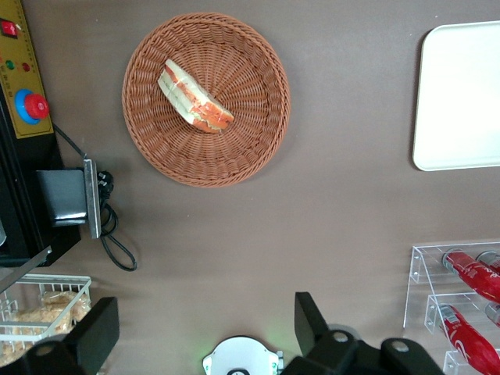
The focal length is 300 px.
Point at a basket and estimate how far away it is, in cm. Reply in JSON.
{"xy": [219, 50], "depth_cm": 53.9}
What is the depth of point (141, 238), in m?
0.656
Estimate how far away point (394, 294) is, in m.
0.698
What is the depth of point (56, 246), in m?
0.556
